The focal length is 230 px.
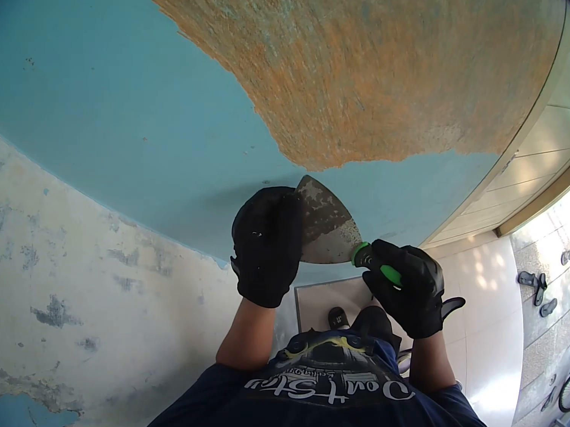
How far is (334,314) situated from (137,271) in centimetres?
123.7

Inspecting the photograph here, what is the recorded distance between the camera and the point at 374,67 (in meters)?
0.140

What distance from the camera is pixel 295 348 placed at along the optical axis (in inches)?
17.50

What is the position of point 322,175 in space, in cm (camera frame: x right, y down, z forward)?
(5.0, -5.1, 30.8)

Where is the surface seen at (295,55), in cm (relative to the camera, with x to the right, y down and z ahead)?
(0.8, -10.7, 13.1)

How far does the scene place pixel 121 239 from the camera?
288mm

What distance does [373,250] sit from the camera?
0.263 metres

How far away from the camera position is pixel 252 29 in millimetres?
109

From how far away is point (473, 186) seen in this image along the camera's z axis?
339mm

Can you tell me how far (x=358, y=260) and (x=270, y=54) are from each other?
0.235 m

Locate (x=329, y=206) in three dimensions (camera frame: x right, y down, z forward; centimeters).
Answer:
(5.1, -0.8, 26.2)

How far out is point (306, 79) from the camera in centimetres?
15.1

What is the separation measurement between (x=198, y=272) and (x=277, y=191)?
0.327m

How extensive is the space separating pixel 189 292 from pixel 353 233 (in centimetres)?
34.9

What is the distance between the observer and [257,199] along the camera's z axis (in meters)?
0.256

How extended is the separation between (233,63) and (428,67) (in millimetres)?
151

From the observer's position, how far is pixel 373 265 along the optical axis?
0.873 ft
